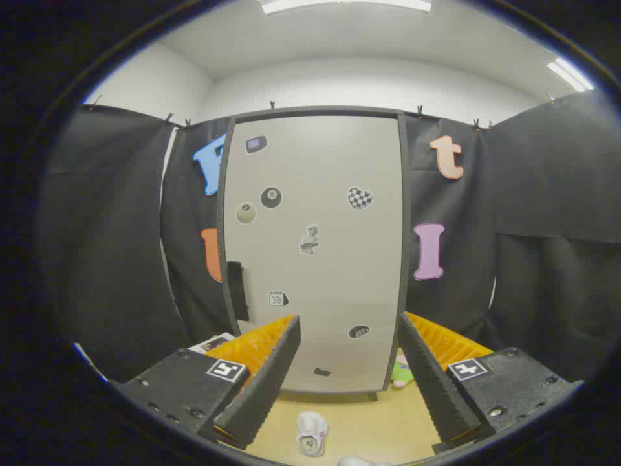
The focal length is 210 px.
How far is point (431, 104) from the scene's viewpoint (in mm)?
815

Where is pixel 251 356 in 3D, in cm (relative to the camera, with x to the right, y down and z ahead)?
(-3.5, 7.5, 8.9)

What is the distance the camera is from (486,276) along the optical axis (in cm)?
80.0

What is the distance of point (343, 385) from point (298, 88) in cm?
150.3

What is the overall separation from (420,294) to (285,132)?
984mm

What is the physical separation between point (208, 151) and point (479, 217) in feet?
4.938

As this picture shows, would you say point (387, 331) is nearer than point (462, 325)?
Yes

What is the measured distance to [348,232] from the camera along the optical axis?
37.2 cm

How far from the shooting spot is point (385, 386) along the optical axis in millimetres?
387

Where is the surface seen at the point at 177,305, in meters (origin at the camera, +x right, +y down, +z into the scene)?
(-0.821, 0.477, 0.981)

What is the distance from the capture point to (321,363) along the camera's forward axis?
400mm

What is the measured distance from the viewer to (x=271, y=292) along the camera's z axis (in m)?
0.400

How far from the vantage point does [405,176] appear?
13.72 inches

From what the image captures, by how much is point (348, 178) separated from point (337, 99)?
0.882 meters

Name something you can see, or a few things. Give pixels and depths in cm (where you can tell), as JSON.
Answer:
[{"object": "tall pale shoe cabinet", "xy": [317, 259], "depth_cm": 38.3}, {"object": "paper sheet", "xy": [212, 342]}, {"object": "dark handle", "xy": [237, 291], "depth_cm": 40.3}, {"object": "tan floor", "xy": [376, 421]}, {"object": "small white shoe", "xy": [312, 433]}]

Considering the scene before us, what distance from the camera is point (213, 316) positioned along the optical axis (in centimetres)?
96.0

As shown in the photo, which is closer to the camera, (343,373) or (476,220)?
(343,373)
